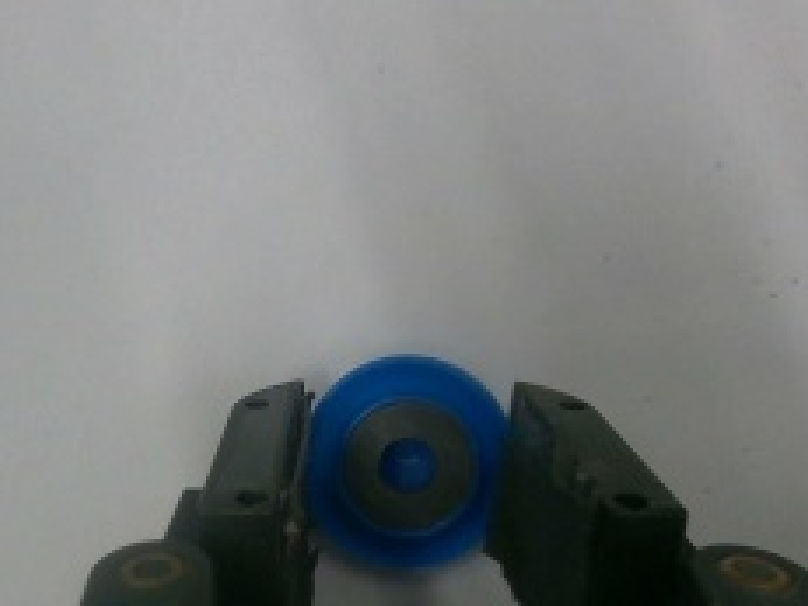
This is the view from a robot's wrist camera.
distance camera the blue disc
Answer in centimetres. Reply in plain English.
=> The z-distance from the camera to the blue disc is 8.5 cm.
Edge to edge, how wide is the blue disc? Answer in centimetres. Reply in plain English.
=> The physical width of the blue disc comes out to 2.2 cm.
